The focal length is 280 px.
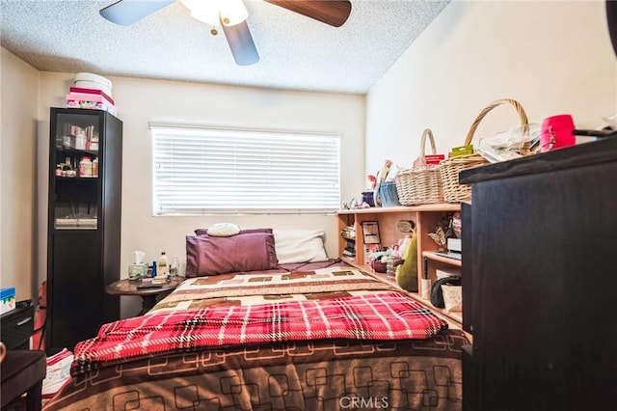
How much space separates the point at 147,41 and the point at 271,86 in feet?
3.41

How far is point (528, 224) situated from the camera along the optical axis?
0.40 metres

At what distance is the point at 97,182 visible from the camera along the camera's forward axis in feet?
7.27

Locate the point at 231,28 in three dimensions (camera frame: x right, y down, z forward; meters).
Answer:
(-0.41, -0.95, 1.53)

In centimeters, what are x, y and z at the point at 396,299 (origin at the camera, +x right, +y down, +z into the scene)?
(41, 43, 131)

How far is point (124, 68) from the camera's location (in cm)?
233

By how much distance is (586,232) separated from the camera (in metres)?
0.34

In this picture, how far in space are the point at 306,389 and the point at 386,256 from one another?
1130mm

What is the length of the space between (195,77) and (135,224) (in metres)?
1.38

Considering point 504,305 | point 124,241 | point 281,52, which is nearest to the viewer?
point 504,305

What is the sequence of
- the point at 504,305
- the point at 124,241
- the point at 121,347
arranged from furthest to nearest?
the point at 124,241 > the point at 121,347 > the point at 504,305

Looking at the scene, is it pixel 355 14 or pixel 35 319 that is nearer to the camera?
pixel 355 14

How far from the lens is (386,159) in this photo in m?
2.46

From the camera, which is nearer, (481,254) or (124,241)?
(481,254)

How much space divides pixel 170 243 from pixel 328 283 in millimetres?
1582

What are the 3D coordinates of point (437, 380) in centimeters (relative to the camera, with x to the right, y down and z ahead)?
(44, 60, 98)

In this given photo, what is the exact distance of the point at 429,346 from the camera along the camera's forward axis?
3.32 feet

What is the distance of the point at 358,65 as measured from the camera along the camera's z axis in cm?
230

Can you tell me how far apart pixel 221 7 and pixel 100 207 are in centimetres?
173

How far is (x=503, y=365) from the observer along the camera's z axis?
1.42ft

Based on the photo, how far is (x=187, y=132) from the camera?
258 cm

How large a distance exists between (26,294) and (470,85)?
3422 millimetres

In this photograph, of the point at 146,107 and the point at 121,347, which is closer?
the point at 121,347
